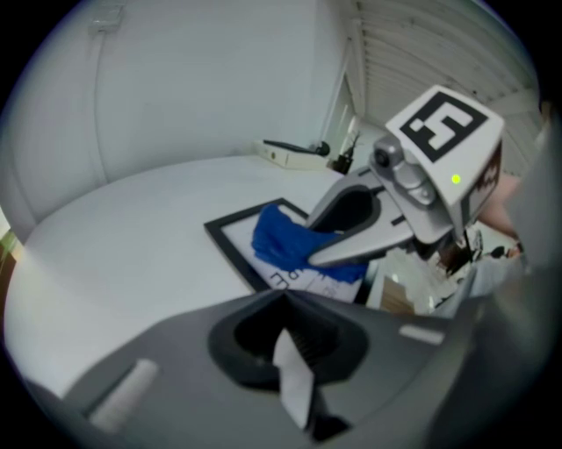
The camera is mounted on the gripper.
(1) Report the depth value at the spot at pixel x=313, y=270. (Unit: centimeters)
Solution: 14.2 centimeters
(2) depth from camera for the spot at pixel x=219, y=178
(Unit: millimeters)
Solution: 296 millimeters
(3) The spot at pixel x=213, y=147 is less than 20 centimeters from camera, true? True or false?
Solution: false
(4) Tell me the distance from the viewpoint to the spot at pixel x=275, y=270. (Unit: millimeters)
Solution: 133 millimeters
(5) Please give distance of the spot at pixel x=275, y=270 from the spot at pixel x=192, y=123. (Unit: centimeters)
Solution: 56.2 centimeters
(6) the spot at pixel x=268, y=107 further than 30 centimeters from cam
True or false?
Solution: true
